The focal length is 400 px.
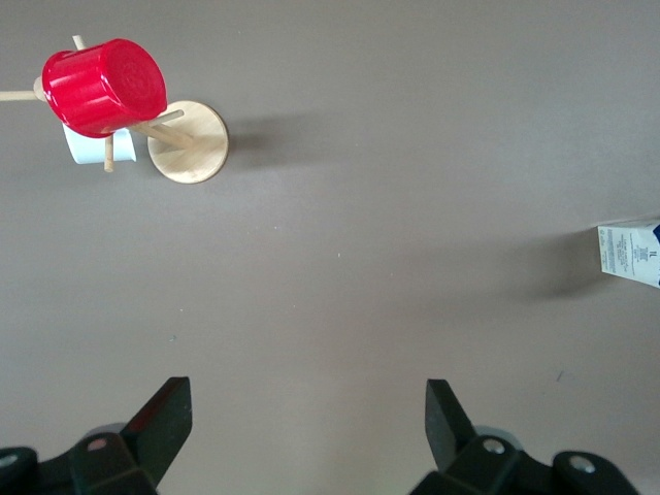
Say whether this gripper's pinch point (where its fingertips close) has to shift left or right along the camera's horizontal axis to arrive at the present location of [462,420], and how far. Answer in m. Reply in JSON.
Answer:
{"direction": "right", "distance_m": 0.049}

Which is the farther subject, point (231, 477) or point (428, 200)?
point (231, 477)

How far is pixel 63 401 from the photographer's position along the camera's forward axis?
68.0 cm

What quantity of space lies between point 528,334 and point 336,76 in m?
0.492

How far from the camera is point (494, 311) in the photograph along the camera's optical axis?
2.027 ft

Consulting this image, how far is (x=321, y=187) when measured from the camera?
61.3 centimetres

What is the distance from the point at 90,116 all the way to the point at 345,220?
36.6cm

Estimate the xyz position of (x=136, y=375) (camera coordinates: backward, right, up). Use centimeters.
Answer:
(-66.7, -33.0, -20.8)

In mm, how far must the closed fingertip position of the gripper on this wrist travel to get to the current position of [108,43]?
327

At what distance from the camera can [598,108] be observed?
0.576m

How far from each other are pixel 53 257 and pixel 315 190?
0.447m

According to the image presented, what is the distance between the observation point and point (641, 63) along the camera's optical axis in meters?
0.566

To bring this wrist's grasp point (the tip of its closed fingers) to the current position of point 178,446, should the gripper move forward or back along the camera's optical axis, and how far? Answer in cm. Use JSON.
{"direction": "back", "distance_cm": 2.5}

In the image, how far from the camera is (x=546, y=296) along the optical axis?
610mm

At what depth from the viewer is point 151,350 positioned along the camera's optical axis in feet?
2.165

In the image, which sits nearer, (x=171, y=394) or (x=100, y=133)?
(x=171, y=394)

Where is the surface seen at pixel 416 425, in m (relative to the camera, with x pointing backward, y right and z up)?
(-0.646, 0.134, -0.282)

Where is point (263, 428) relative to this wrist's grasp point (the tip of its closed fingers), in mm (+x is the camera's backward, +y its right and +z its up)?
(-499, -106, -232)

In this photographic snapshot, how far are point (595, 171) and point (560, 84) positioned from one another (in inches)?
5.45

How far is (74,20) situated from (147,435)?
724 millimetres

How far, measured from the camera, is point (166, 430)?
0.130m

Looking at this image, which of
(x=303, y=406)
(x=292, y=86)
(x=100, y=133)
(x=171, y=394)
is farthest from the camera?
(x=303, y=406)

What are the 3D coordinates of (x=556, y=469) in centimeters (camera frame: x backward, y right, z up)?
(-9.5, 5.4, -5.2)

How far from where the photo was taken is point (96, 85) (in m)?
0.320

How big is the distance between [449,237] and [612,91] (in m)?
0.311

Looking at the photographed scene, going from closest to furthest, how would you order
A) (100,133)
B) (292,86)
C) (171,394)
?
(171,394)
(100,133)
(292,86)

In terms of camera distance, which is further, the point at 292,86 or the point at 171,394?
the point at 292,86
